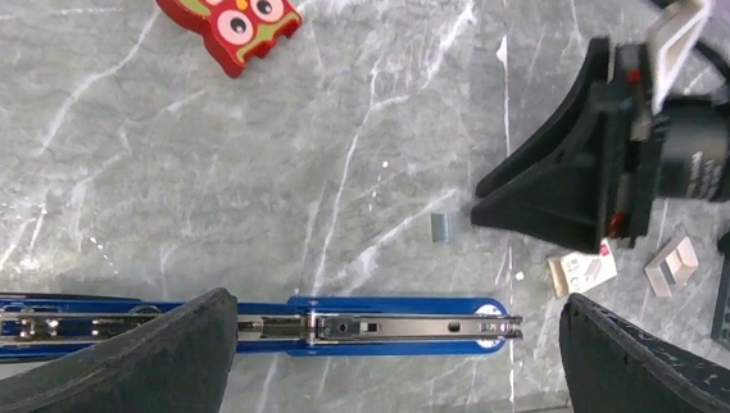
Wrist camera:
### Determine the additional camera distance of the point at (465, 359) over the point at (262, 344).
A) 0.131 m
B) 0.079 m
B) 0.079 m

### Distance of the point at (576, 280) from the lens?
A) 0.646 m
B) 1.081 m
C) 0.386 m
C) 0.386 m

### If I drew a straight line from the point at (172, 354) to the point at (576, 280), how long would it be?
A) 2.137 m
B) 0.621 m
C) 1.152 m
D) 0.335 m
D) 0.335 m

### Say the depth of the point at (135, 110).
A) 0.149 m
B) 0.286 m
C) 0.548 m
B) 0.286 m

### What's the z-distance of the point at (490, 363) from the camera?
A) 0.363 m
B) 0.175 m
A) 0.363 m

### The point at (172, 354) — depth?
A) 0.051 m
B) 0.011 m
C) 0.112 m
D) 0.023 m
C) 0.112 m

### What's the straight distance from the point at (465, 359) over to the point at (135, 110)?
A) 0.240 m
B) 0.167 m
A) 0.240 m

